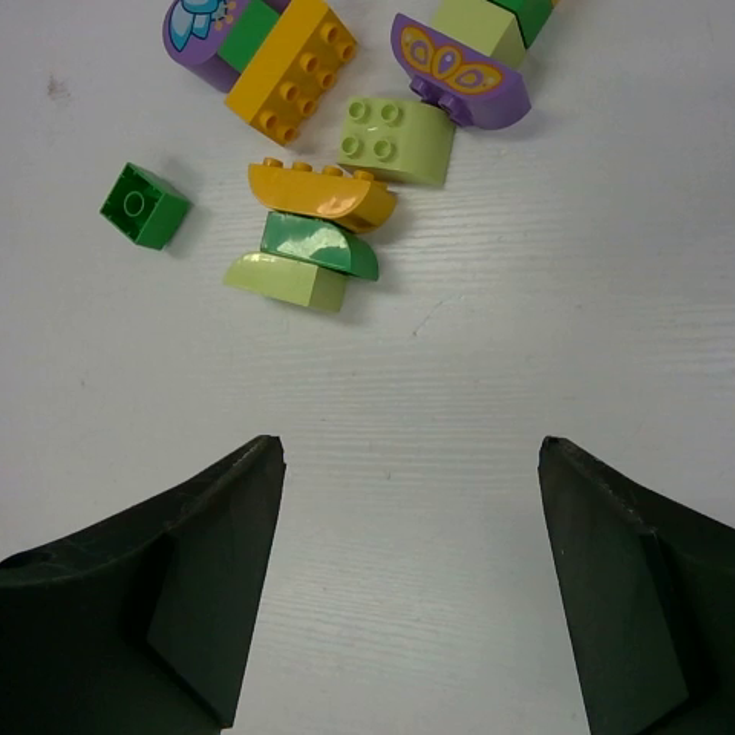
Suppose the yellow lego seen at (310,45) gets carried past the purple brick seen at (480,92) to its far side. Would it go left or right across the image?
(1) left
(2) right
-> 2
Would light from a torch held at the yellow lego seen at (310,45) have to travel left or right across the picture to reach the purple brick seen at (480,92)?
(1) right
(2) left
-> 1
